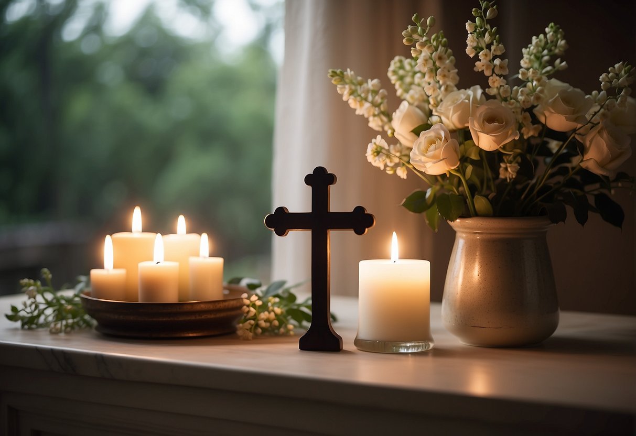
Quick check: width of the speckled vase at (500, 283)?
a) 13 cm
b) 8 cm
a) 13 cm

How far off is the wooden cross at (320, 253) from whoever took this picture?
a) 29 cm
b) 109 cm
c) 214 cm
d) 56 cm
b) 109 cm

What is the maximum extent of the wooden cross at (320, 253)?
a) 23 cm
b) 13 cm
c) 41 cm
a) 23 cm

